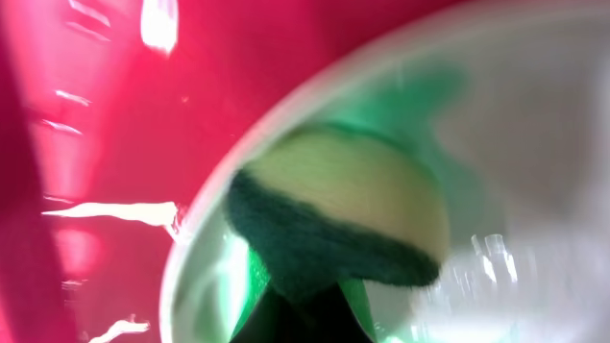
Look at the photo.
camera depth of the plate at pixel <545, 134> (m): 0.09
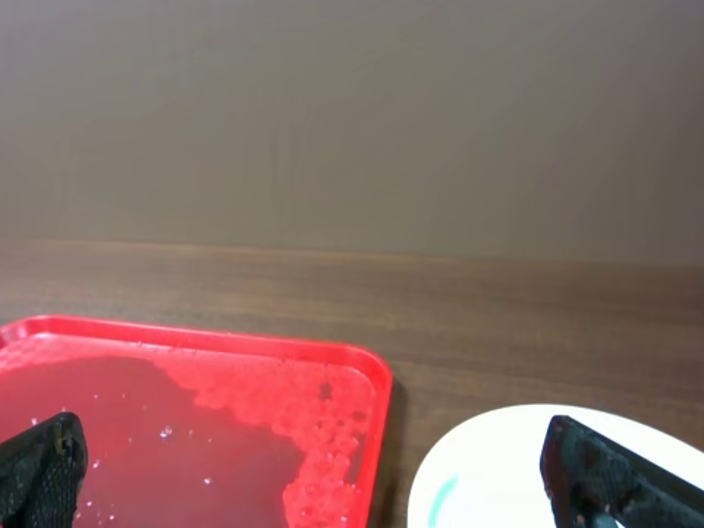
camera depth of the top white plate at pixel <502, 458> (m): 0.31
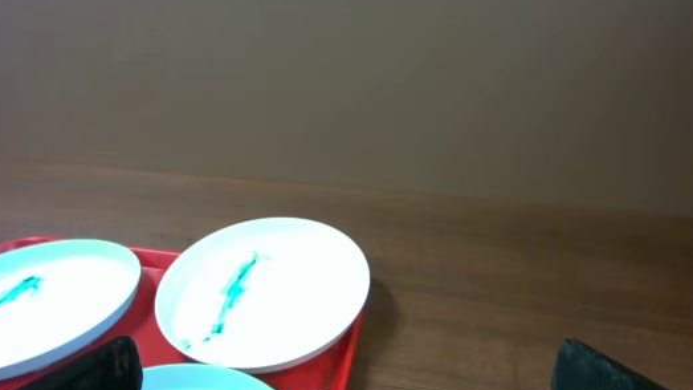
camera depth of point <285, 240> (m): 0.44
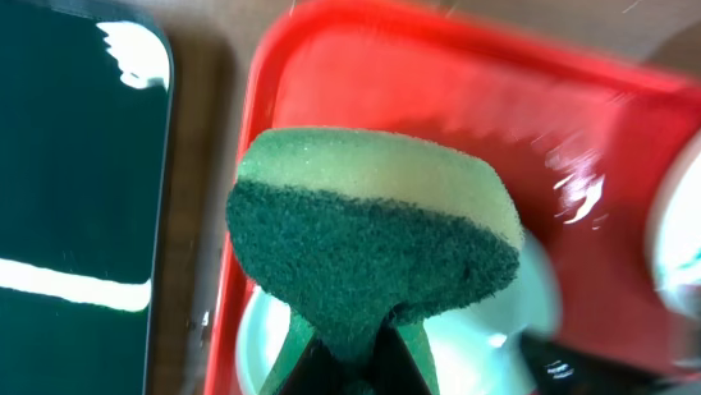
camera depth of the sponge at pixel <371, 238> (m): 0.07
